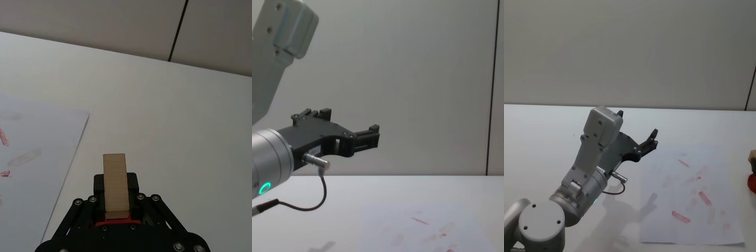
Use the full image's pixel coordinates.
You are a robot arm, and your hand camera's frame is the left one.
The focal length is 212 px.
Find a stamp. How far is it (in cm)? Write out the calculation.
Location: (115, 184)
Opposite edges: (114, 153), (117, 218)
Apparent size = sqrt((117 - 114)**2 + (218 - 153)**2) = 65 px
Physical size ~ 4.8 cm
Distance = focal length * physical size / apparent size = 212 * 4.8 / 65 = 15.7 cm
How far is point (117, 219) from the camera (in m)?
0.15
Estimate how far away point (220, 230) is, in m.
0.22
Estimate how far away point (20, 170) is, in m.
0.25
